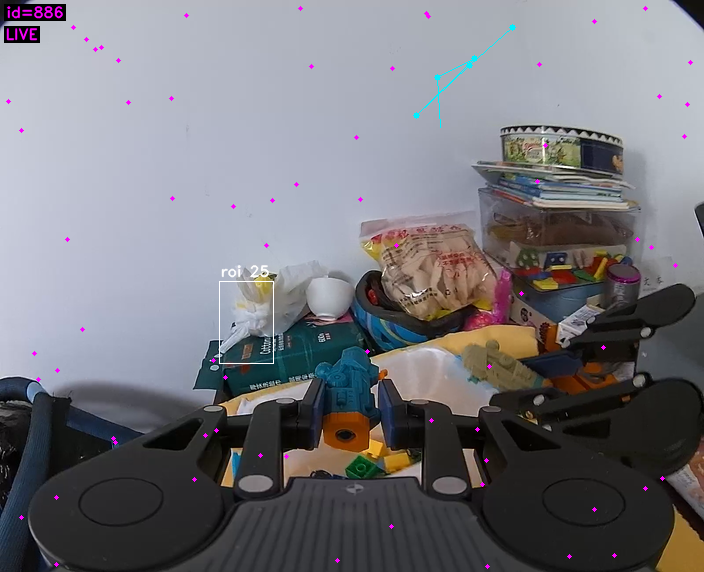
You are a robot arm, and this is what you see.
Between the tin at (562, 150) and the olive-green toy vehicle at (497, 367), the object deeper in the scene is the tin.
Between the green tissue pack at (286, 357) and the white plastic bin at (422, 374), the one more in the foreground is the white plastic bin.
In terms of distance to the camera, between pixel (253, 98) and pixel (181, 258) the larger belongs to pixel (181, 258).
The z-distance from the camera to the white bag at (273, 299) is 22.4 inches.
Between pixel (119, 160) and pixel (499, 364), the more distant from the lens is pixel (119, 160).
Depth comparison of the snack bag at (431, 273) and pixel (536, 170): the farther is the snack bag at (431, 273).
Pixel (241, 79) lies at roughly 20.0 inches from the camera.
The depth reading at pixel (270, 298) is 21.9 inches.
